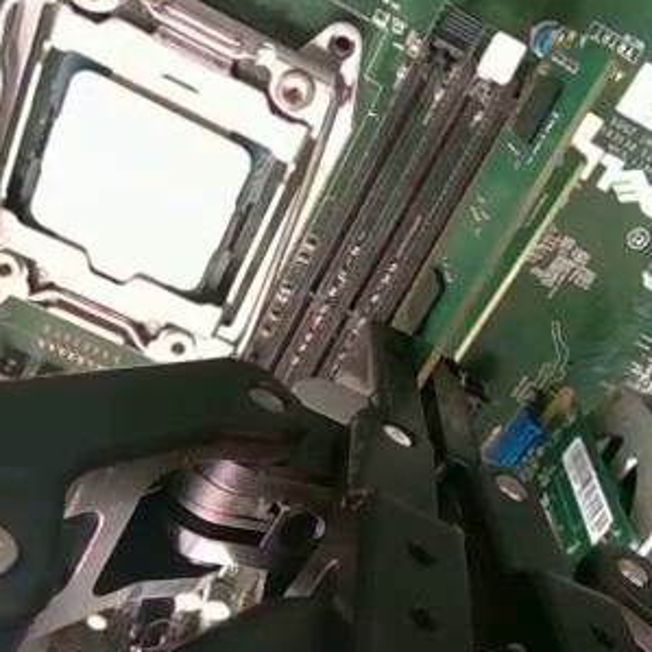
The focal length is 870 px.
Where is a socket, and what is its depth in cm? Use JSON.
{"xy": [149, 179], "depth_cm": 19.7}
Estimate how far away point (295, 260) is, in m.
0.21
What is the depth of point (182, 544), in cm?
11.1
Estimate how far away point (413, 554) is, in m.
0.10
